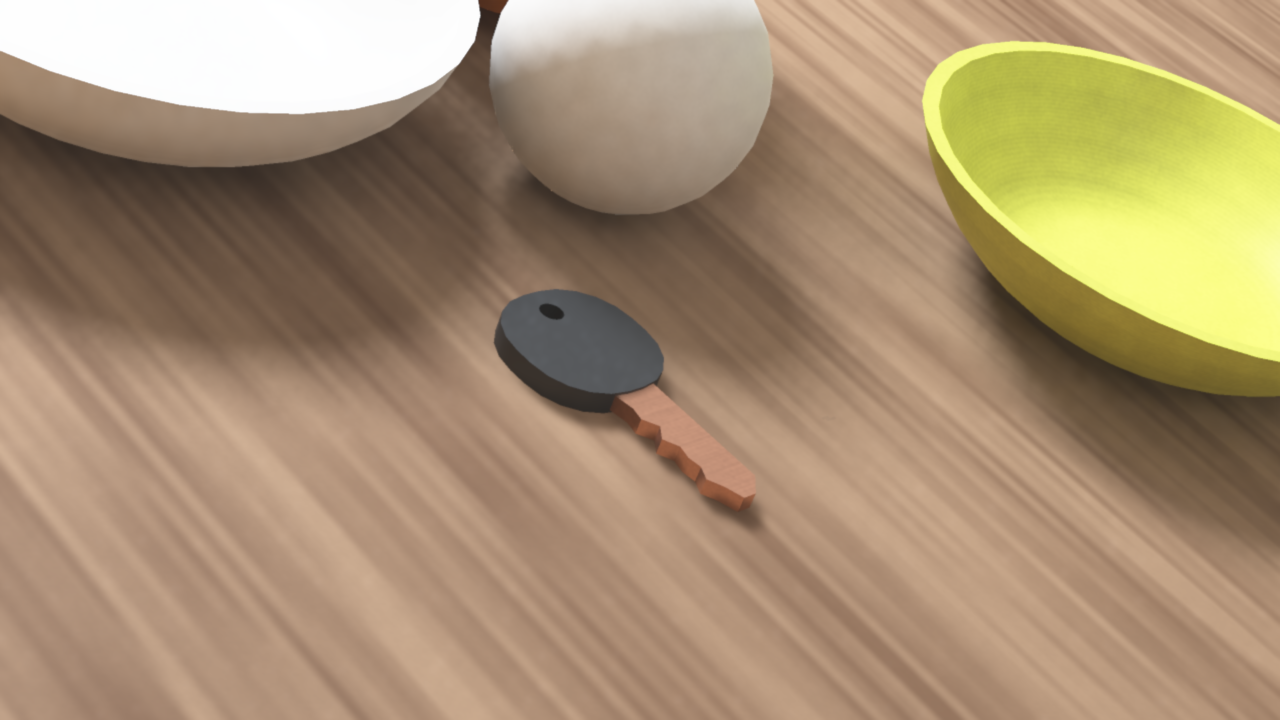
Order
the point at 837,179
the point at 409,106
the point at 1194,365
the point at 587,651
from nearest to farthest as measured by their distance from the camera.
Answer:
the point at 587,651 < the point at 409,106 < the point at 1194,365 < the point at 837,179

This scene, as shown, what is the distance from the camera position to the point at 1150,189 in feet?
1.53

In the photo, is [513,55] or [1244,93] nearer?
[513,55]

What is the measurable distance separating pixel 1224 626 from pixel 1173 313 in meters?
0.08

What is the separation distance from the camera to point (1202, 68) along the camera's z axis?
1.777 feet

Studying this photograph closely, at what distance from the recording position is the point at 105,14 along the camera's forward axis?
0.40 m

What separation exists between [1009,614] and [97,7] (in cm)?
17.6

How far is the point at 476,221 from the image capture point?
0.39 metres

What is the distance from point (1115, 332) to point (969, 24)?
140 millimetres

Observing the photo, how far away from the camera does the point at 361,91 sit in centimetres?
39.7

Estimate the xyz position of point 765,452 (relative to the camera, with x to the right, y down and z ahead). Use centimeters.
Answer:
(1.9, 1.4, 36.8)

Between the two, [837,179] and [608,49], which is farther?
[837,179]

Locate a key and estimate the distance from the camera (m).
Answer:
(615,377), 0.364 m

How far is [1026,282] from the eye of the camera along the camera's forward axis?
0.40 metres

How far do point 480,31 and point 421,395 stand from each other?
11.4 centimetres

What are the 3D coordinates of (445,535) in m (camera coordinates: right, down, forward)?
(-0.026, 0.023, 0.328)

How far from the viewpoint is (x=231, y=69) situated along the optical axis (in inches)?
15.70

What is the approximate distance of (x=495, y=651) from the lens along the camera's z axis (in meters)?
0.31
